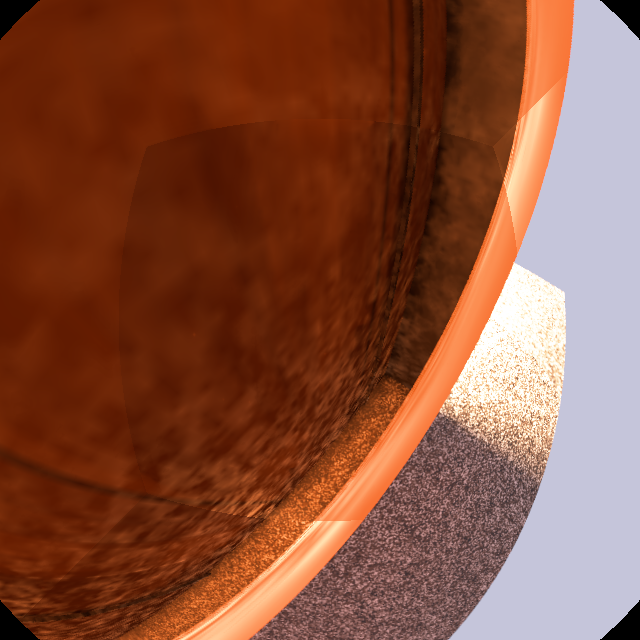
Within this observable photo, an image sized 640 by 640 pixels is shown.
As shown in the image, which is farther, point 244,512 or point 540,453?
point 540,453

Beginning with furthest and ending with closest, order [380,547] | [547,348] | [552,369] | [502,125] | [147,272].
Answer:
[547,348], [552,369], [380,547], [502,125], [147,272]

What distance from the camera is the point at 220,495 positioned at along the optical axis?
401 mm

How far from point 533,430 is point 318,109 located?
1687 mm

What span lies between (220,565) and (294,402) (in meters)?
1.10

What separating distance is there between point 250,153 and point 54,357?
0.20m

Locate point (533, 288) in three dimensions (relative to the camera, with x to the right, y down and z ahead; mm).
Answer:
(1862, -275, 1681)

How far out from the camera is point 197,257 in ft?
0.57

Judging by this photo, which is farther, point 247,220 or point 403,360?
point 403,360

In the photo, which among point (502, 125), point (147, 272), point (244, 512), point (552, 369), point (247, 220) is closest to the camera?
point (147, 272)

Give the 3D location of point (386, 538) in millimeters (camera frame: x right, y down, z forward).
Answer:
(293, 962, 813)

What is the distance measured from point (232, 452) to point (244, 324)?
244 millimetres

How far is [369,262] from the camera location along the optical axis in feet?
1.45

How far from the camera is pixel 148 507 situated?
0.23m

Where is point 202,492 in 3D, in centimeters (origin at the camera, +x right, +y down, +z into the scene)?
(-20.2, 29.6, 33.8)

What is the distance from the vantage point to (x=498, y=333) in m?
1.44

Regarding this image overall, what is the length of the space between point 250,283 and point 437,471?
4.052ft

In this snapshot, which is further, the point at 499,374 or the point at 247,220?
the point at 499,374

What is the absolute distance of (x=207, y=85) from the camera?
4.04 inches

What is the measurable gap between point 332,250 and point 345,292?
0.11m

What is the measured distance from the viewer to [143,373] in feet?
0.57

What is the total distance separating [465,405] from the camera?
46.31 inches

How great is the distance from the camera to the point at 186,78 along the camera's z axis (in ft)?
0.29
